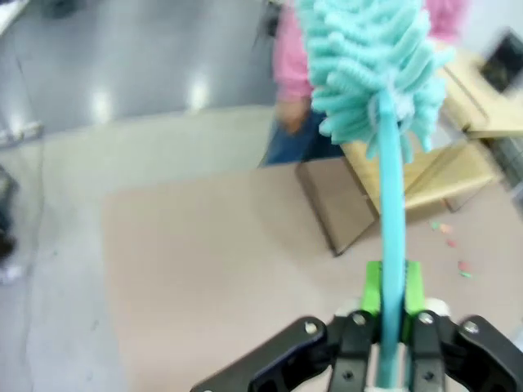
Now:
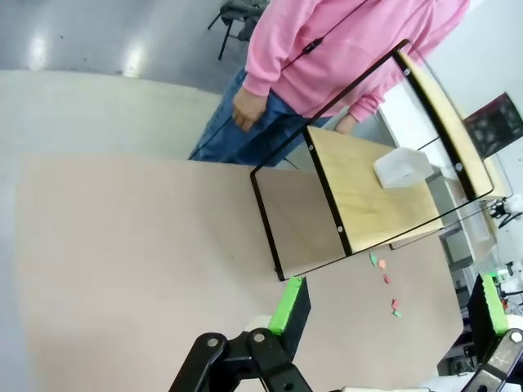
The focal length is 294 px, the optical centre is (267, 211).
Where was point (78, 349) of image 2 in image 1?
[150, 328]
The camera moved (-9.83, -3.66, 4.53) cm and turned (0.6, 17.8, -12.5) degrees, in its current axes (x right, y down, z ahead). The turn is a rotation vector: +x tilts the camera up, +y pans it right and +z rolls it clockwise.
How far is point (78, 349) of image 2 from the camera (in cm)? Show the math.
In image 1: (150, 328)
Lens distortion: too large to triangulate
Depth ≈ 26.4 cm
